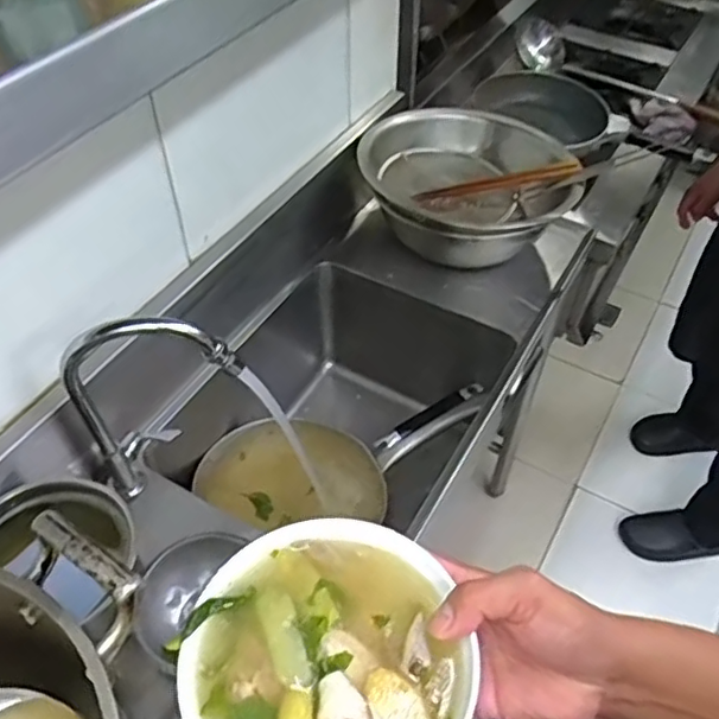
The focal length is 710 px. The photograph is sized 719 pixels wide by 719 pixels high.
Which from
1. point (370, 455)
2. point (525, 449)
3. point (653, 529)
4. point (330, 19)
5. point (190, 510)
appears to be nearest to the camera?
point (190, 510)

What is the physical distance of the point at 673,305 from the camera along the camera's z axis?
244.0 centimetres

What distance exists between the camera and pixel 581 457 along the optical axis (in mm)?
1982

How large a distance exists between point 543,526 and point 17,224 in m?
1.75

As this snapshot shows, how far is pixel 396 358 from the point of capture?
1285 mm

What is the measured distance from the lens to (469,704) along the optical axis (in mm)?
396

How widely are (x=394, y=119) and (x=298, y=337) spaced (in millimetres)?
430

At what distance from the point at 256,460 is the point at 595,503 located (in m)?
1.12

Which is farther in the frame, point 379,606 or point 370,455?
point 370,455

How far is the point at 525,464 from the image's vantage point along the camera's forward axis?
2.01m

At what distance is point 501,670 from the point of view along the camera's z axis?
43.7cm

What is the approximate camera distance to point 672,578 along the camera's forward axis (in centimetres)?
180.1

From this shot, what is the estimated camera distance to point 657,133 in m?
1.55

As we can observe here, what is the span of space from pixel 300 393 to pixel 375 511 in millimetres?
388

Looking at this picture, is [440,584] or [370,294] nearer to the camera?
[440,584]

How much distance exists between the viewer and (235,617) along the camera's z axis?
0.43m

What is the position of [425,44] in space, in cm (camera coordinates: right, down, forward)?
(13.7, -65.4, 146.4)

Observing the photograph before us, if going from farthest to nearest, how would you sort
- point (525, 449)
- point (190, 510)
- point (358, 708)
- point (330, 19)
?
point (525, 449) > point (330, 19) > point (190, 510) > point (358, 708)

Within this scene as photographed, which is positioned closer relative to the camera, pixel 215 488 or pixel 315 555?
pixel 315 555

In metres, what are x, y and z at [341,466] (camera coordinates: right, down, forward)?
(-0.029, 0.168, 1.104)

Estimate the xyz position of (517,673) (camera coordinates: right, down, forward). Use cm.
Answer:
(9.7, 19.2, 43.1)

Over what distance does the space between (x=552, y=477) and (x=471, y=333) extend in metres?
1.01

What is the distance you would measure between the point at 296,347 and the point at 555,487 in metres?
1.02
